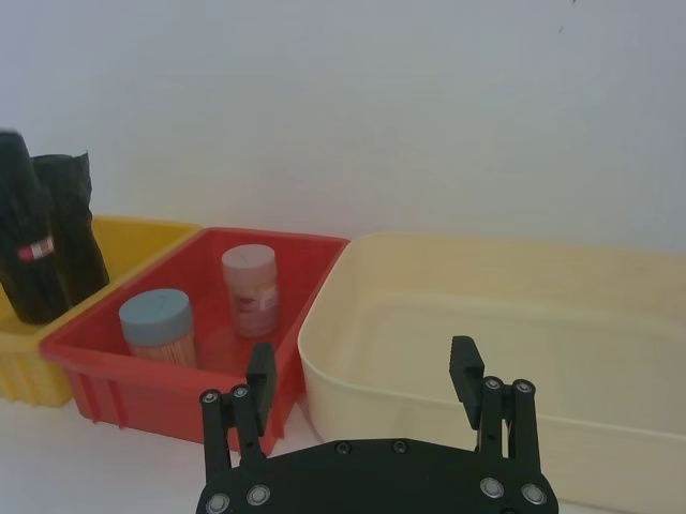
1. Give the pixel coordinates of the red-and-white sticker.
(35,248)
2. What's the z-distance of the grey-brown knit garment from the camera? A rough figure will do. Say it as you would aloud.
No grey-brown knit garment visible
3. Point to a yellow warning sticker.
Yellow warning sticker not visible
